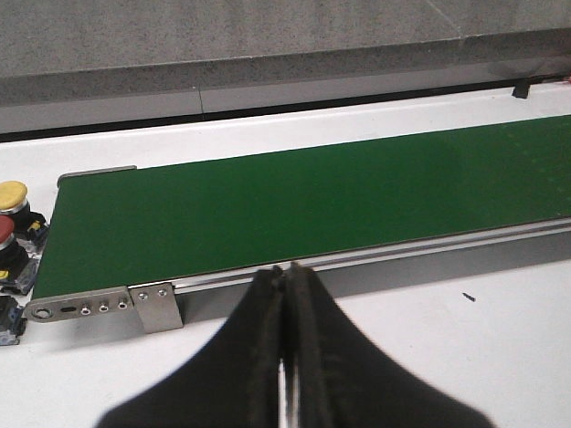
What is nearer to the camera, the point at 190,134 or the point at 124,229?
the point at 124,229

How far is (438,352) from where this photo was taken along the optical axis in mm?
411

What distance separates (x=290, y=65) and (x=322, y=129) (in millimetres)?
99

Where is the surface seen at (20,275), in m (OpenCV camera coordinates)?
(-0.253, 0.058, 0.436)

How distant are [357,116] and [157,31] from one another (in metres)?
0.304

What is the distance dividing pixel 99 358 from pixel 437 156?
389 millimetres

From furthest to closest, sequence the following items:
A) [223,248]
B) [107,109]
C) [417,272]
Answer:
[107,109], [417,272], [223,248]

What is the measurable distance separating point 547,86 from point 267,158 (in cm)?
52.1

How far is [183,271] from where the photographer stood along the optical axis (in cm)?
38.2

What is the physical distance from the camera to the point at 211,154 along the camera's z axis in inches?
23.74

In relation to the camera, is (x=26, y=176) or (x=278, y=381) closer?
(x=278, y=381)

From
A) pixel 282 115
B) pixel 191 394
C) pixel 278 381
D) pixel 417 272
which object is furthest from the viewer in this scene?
pixel 282 115

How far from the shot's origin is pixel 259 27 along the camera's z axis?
627 millimetres

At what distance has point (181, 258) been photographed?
0.392m

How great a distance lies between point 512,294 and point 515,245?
67 mm

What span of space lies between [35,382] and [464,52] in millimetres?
664

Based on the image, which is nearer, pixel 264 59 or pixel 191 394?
pixel 191 394

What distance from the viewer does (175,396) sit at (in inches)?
2.44

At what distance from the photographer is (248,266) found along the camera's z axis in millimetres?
387

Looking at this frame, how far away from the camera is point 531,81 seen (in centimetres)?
72.5

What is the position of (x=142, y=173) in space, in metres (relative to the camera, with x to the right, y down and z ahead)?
(-0.150, -0.042, 0.471)

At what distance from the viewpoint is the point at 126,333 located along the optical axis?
1.383 feet

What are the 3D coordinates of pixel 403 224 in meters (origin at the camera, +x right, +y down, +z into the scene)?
(0.109, 0.010, 0.418)
